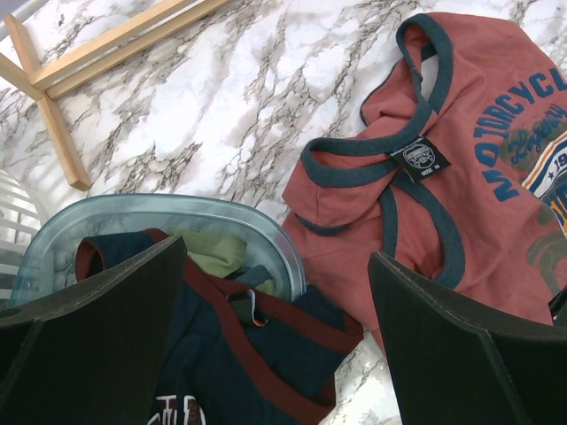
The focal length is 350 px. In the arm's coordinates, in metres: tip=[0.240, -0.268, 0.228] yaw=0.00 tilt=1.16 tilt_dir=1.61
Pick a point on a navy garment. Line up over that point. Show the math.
Navy garment: pixel (240, 354)
Going straight down, the gripper lands at: (294, 287)
Offset right in the picture ≈ -0.042 m
Offset up in the picture ≈ -0.051 m
Picture right, in the arm's axes = (cos(yaw), sin(yaw)) = (cos(0.00), sin(0.00)) = (1.000, 0.000)
Picture up, in the arm's axes = (-sin(yaw), cos(yaw)) = (0.000, 1.000)
Move = offset right × picture right + offset up × picture up = -0.042 × (1.000, 0.000) + (-0.051) × (0.000, 1.000) = (-0.042, -0.051) m
New position = tip + move = (0.240, -0.268) + (-0.042, -0.051) = (0.198, -0.319) m
Distance to move = √((-0.042)² + (-0.051)²) = 0.066 m
Lined up before the move (within 0.02 m)? 0.066 ≥ 0.02, so no
